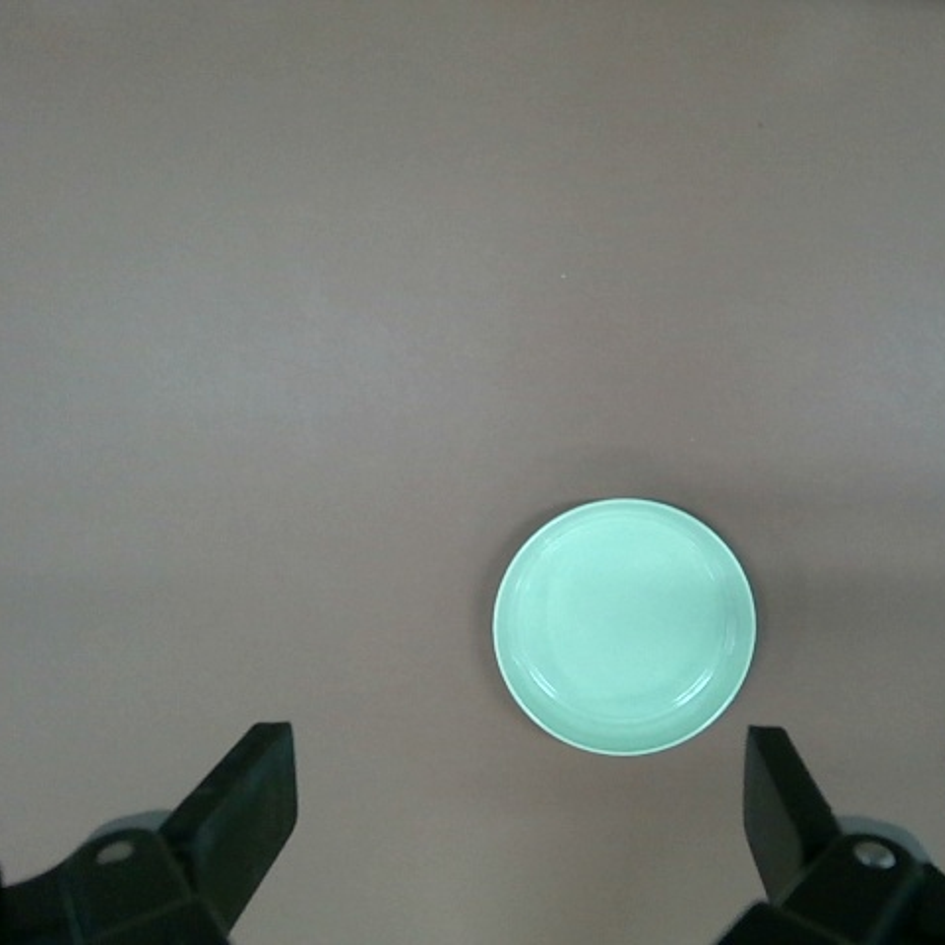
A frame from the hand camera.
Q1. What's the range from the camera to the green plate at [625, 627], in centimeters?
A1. 60.4 cm

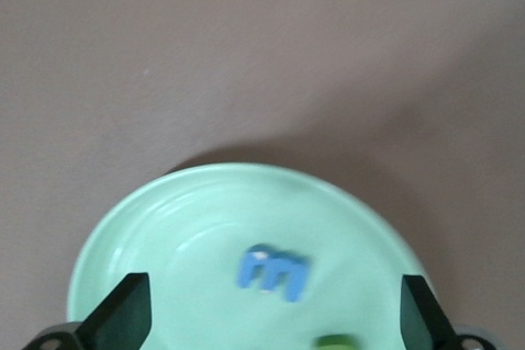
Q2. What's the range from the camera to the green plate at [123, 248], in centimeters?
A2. 24.1 cm

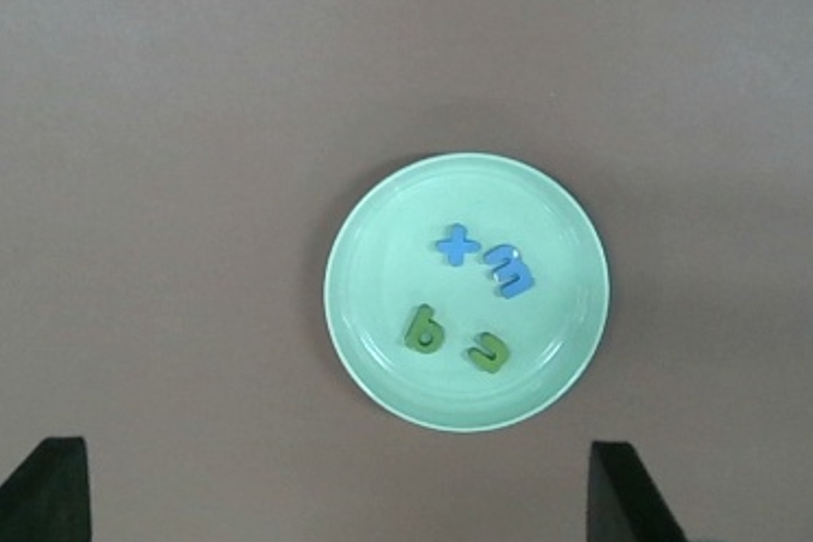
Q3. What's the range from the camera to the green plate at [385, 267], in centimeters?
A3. 61.3 cm

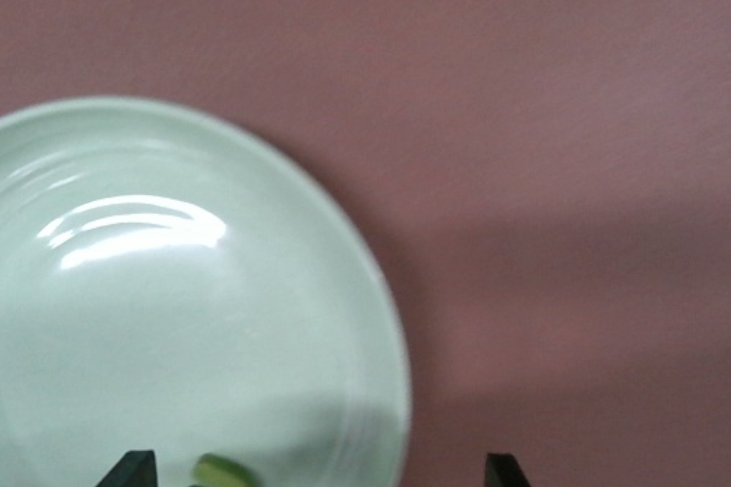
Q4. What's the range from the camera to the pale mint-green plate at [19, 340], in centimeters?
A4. 21.3 cm

